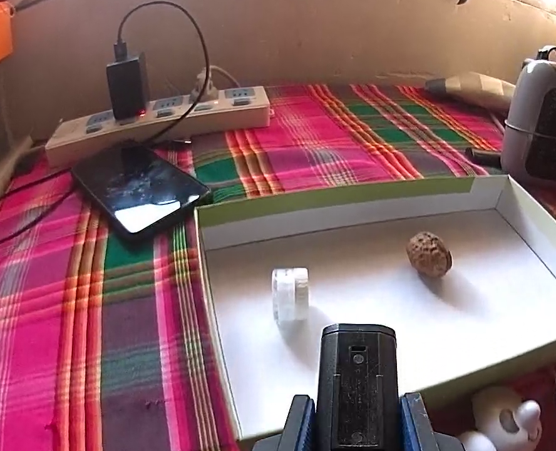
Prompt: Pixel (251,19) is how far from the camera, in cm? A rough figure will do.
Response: 50 centimetres or so.

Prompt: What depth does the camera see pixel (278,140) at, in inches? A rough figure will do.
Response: Maybe 15 inches.

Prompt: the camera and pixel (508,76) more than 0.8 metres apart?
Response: nope

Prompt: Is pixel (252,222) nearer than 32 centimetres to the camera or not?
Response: yep

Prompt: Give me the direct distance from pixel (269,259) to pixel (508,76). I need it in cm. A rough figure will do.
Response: They're about 65 centimetres apart.

